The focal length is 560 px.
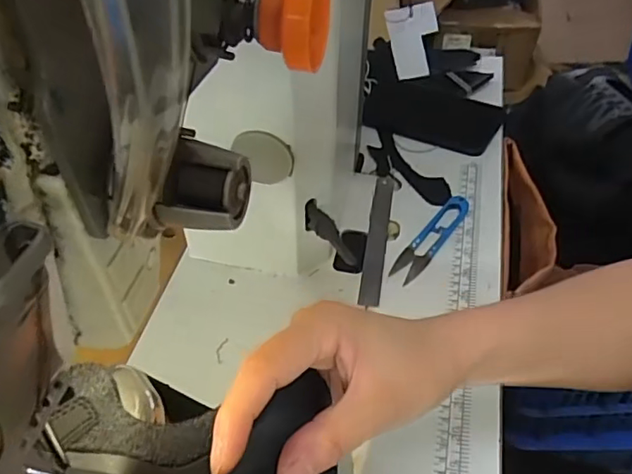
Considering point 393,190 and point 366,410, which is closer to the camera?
point 366,410

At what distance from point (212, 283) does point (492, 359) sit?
274 mm

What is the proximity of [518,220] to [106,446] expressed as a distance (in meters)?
0.52

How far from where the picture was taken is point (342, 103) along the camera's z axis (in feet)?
2.00

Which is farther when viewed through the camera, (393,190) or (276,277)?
(393,190)

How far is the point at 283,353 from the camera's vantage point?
23.5 cm

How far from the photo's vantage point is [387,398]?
0.828ft

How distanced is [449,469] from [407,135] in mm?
381

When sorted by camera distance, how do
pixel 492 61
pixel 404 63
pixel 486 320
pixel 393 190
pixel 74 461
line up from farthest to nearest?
pixel 492 61 → pixel 393 190 → pixel 404 63 → pixel 486 320 → pixel 74 461

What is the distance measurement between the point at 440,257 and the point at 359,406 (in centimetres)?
28.8

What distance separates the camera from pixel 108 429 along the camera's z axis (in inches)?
8.90

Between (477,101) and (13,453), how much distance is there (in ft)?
1.99

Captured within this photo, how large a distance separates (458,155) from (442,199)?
0.07 metres

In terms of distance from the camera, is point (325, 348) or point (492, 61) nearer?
point (325, 348)

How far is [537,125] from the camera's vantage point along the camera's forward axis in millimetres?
648

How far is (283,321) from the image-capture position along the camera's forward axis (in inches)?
18.72

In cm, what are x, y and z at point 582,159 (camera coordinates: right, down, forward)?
(29.3, -8.5, 61.0)

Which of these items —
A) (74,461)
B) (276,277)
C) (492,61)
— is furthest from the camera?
(492,61)

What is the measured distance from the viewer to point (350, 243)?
548 millimetres

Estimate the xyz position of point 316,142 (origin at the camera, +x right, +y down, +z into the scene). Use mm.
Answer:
(1, -71, 424)

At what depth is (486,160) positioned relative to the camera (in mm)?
592

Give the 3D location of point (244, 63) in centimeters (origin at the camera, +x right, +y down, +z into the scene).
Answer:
(-4.7, -11.5, 37.2)

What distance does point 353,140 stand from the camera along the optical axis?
64.8cm
